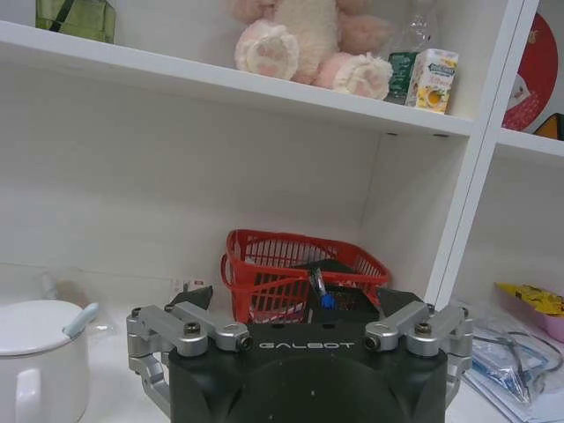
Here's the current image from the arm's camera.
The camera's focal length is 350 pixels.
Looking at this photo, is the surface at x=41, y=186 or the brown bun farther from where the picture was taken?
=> not found
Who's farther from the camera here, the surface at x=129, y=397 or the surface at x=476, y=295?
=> surface at x=476, y=295
